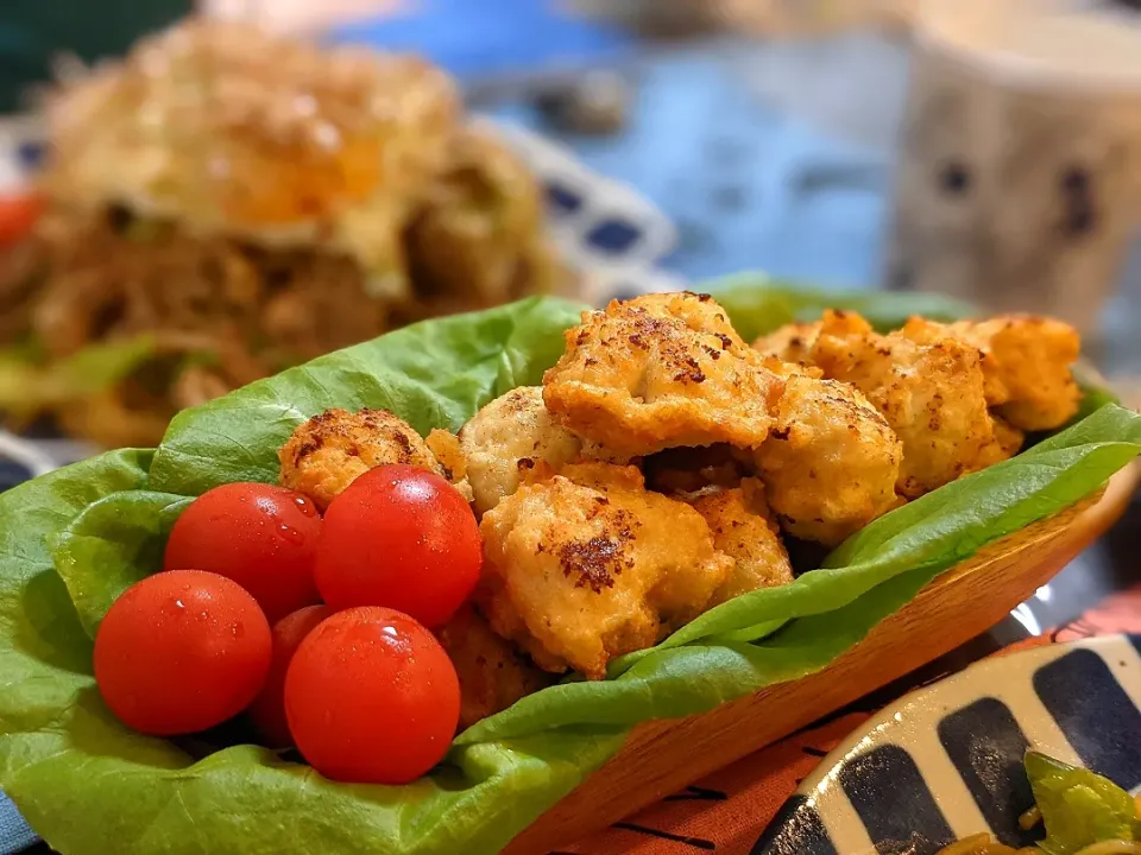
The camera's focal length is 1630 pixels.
From the camera, how far is the fried chicken nugget at pixel 593,565 in inches? Answer in JSON. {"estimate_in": 9.7}
Work out how far the red cherry tomato at pixel 181,652 is from the camera's viewpoint. Measure in inches. Answer in JSON. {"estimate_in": 9.3}
Is the fried chicken nugget at pixel 593,565 more than 3 inches wide, edge to edge? Answer in JSON. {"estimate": false}
Let's figure out how wide the red cherry tomato at pixel 181,652 is. Measure in inches. Answer in JSON. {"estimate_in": 1.0}
